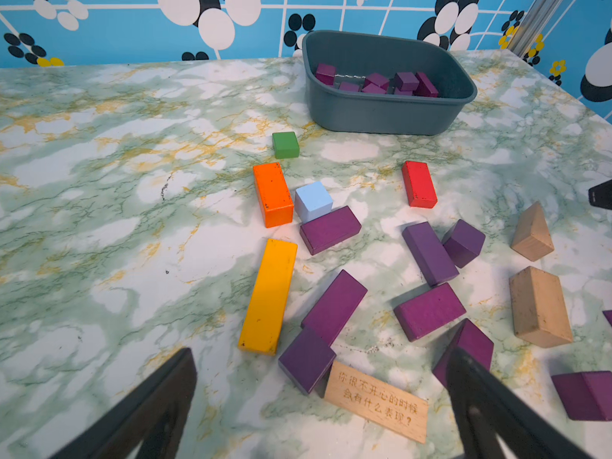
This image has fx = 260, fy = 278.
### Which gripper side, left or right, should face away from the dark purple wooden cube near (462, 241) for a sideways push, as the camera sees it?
left

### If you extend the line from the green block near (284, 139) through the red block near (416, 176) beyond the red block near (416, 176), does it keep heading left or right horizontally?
right

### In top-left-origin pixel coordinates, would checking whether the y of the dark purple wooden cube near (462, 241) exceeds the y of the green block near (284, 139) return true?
yes

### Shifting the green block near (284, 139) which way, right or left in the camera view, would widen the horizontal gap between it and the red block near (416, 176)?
left

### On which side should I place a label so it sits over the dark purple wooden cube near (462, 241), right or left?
right

